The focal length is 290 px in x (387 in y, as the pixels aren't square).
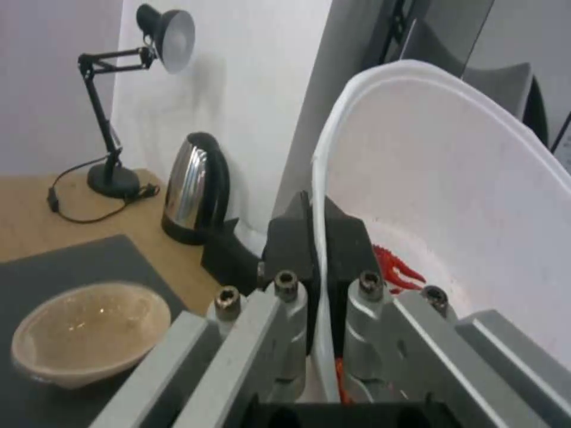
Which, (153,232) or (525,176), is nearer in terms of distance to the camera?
(525,176)

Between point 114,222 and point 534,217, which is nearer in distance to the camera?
point 534,217

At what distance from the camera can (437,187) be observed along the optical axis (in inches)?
7.74

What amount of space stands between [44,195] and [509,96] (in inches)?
65.49

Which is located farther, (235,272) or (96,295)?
(235,272)

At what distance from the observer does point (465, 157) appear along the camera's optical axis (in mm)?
186

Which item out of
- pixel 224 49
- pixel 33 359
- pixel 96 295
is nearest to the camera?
pixel 33 359

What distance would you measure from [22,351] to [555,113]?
258.1 cm

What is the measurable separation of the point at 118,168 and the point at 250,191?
454 millimetres

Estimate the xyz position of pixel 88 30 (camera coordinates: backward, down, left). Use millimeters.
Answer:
(-1051, -504, 729)

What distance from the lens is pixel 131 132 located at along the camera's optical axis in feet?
3.84

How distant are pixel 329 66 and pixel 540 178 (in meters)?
0.66

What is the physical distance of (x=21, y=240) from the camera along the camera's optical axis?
0.63 meters

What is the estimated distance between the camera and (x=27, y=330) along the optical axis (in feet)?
1.41

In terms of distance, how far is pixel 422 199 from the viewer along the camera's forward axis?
0.20 meters

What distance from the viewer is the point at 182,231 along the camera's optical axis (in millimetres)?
843

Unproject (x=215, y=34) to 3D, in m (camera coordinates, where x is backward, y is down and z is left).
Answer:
(-0.892, -0.416, 0.223)

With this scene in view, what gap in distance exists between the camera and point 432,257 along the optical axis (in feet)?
0.69

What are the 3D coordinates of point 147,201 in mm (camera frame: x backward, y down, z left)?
(-932, -29, 452)

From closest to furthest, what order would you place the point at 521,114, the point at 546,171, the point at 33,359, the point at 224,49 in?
the point at 546,171 → the point at 33,359 → the point at 224,49 → the point at 521,114

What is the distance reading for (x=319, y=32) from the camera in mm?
709

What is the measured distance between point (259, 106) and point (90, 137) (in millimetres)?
813

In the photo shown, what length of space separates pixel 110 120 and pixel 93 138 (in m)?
0.09
